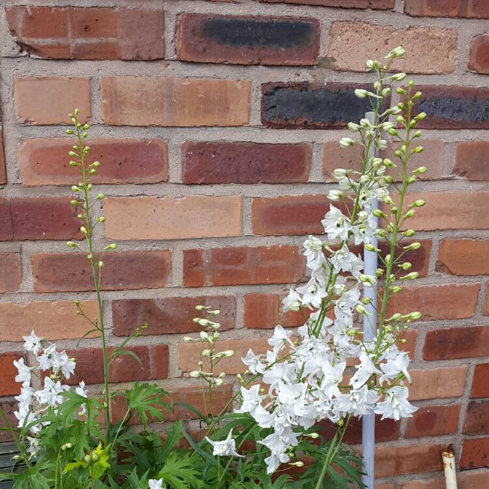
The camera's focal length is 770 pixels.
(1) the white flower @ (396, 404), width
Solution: 4.2cm.
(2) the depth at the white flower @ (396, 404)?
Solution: 96.9cm.
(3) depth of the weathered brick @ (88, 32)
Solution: 117.0cm.
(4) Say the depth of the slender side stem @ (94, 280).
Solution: 112.2cm.
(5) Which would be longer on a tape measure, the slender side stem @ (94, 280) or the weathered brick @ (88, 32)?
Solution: The slender side stem.
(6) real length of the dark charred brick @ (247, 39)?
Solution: 22.3cm.
